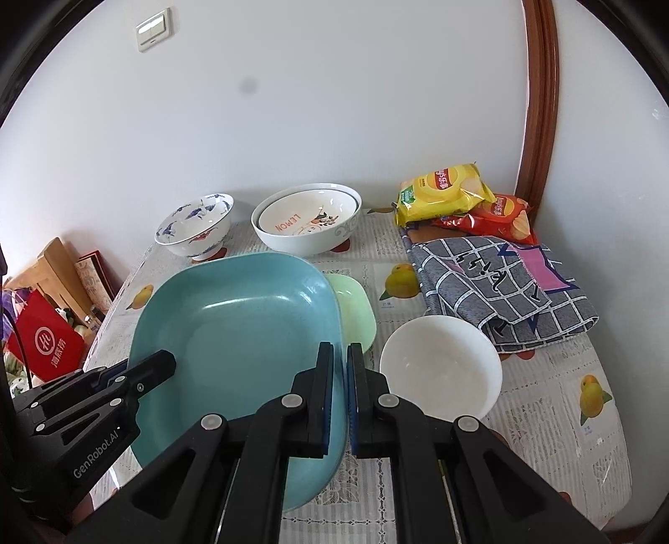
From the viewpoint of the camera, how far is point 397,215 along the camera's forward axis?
0.443 meters

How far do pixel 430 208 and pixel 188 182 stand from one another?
0.528m

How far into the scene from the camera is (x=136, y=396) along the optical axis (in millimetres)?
102

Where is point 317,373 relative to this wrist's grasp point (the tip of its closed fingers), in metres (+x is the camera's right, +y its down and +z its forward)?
(-0.009, -0.004, -0.039)

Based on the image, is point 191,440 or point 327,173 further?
point 327,173

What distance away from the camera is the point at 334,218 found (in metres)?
0.491

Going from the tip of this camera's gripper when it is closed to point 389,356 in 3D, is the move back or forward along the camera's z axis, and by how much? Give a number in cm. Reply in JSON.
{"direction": "forward", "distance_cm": 10.8}

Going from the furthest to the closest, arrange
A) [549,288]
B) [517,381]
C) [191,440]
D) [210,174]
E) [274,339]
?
[210,174]
[549,288]
[517,381]
[274,339]
[191,440]

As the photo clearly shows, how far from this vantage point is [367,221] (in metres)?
0.506

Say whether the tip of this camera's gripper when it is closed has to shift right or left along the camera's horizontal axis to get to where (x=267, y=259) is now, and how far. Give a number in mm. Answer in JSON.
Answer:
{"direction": "left", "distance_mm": 50}

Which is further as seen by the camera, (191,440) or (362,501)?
(362,501)

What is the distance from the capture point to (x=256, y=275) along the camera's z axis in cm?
17.0

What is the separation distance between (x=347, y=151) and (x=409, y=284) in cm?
30.7

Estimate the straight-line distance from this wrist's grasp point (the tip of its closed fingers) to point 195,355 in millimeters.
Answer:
102

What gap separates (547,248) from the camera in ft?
1.165

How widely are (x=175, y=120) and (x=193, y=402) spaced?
22.42 inches

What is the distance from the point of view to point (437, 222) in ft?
1.470

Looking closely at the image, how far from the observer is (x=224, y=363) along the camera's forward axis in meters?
0.147

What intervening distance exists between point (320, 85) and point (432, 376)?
519 millimetres

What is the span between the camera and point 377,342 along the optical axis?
0.310 metres

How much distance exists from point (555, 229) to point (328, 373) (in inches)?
25.23

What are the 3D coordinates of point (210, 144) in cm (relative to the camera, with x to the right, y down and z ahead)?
(-27.7, -30.2, 44.4)

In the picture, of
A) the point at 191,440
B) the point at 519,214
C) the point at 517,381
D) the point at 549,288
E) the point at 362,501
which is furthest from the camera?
the point at 519,214

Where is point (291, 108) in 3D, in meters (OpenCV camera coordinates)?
(-0.095, -0.347, 0.412)

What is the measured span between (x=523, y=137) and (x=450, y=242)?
402 mm

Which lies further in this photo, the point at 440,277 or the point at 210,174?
the point at 210,174

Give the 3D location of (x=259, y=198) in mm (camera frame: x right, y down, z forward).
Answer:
(-181, -196, 538)
